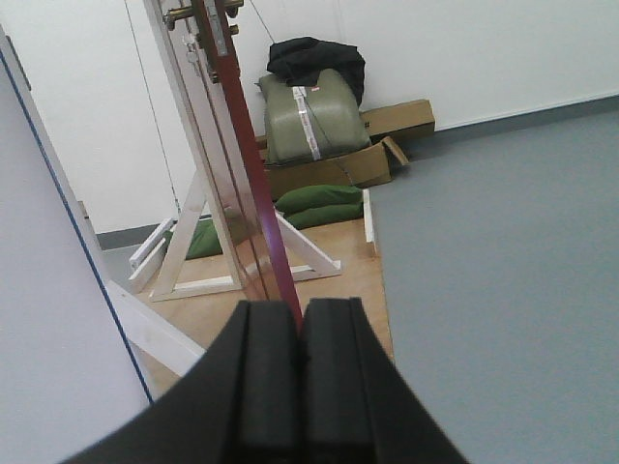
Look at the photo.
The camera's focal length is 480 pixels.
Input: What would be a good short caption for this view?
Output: Stored items beside a white wall
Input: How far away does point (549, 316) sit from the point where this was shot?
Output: The camera is separated from point (549, 316) by 1.50 metres.
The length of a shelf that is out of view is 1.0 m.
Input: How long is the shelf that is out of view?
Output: 1.0 m
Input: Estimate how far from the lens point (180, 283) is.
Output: The image puts point (180, 283) at a depth of 2.26 metres.
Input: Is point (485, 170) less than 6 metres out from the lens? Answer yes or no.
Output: Yes
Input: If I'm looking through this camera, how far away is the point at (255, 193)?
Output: The point at (255, 193) has a depth from the camera of 1.04 metres.
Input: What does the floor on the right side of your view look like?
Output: It is a plain, mostly bare grey floor.
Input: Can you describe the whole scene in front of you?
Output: You are looking into an indoor space with white walls and a grey floor. A reddish-brown upright with metal fittings stands on the left, with white and wooden pieces near its base. Behind it are brown boxes, a bulky green item with a black cloth-like item on top, and more green soft items lower down.
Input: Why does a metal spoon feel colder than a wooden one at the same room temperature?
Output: Metal conducts heat away from your skin faster than wood does.
